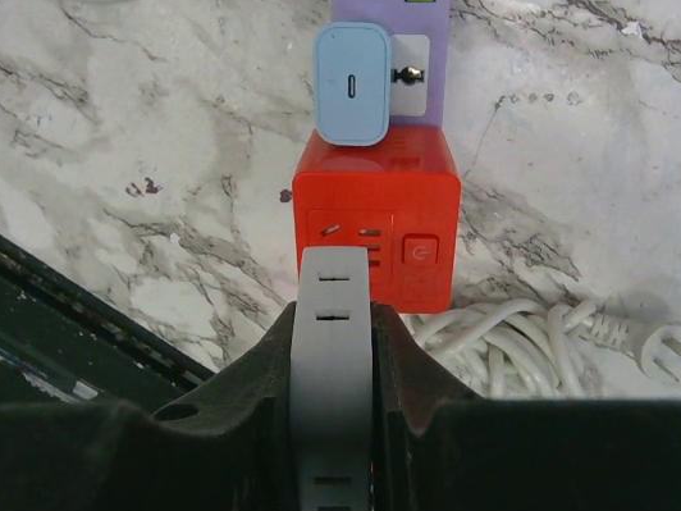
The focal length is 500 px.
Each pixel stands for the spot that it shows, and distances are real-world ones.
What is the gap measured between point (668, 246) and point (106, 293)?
338mm

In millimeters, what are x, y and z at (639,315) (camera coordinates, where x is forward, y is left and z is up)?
(283, -175, -35)

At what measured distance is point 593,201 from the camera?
0.256 m

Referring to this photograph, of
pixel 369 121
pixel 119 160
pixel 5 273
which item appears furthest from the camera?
pixel 5 273

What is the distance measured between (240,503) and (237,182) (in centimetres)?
23.7

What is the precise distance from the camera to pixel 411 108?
0.219 meters

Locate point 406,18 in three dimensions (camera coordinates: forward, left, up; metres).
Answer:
(0.203, -0.027, 0.098)

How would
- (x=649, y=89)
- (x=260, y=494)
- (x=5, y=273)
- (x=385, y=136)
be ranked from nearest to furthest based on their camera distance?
(x=260, y=494) → (x=385, y=136) → (x=649, y=89) → (x=5, y=273)

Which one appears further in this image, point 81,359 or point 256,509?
point 81,359

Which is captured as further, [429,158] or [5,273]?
[5,273]

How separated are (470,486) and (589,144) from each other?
0.830 feet

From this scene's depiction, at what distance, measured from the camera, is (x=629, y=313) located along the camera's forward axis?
0.928 ft

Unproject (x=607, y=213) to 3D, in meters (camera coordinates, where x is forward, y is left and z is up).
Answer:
(0.258, -0.142, 0.022)

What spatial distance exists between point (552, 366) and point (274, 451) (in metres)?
0.232

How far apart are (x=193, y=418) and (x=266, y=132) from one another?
0.216 metres

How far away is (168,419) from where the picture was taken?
0.070m

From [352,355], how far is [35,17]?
0.863 ft

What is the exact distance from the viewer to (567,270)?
0.277 meters

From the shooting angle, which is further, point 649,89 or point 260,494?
point 649,89

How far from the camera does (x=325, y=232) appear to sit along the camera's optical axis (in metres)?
0.183

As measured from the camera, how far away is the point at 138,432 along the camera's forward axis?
3.7 centimetres

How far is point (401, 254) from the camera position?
18.4 cm

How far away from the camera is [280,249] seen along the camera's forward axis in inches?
11.70
